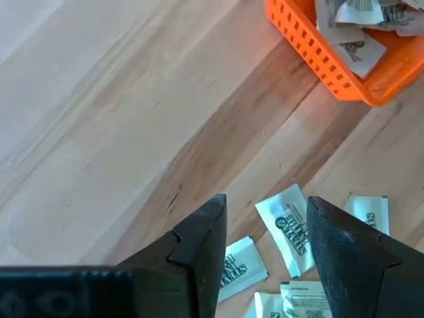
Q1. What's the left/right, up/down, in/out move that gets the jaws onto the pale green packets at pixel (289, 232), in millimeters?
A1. right 22; down 66; forward 86

